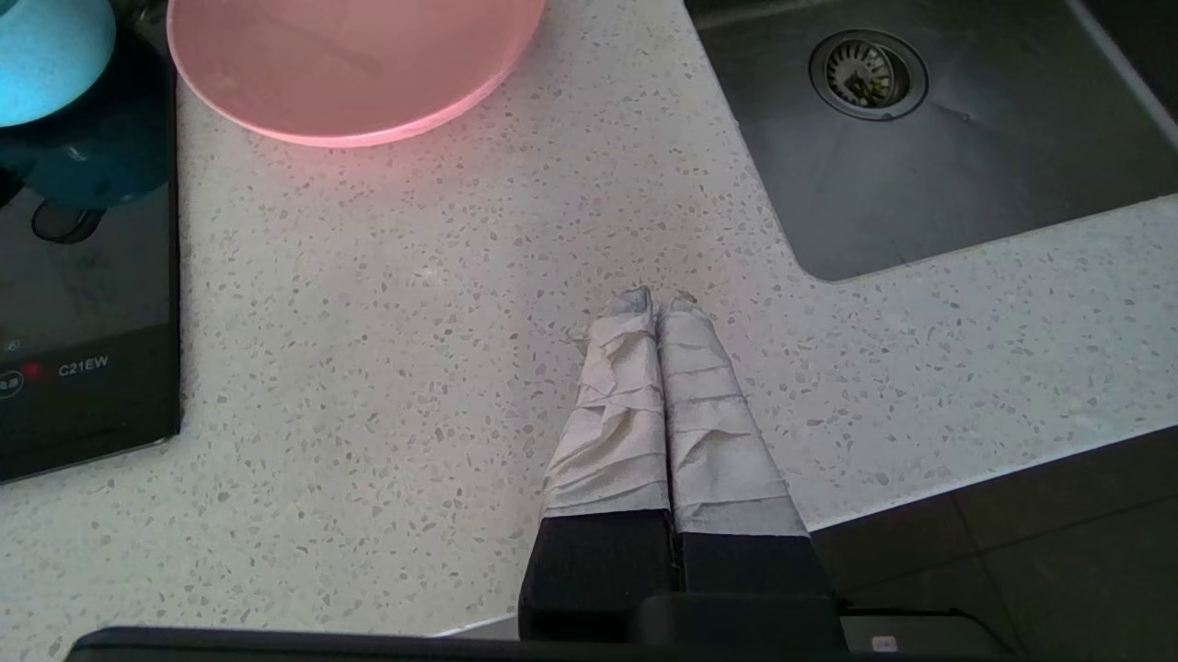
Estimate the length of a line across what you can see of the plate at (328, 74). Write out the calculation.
True span ~ 16.9 cm
Endpoints: (179, 74), (509, 74)
Span in pixels = 509 - 179 = 330 px
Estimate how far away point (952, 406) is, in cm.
25.7
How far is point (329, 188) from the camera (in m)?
0.298
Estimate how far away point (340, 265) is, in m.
0.281
